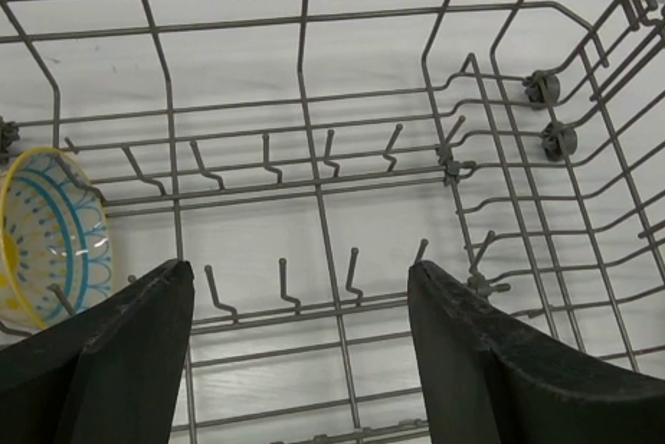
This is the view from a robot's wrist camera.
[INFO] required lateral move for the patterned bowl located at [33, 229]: left
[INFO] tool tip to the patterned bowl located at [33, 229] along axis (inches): 5.8
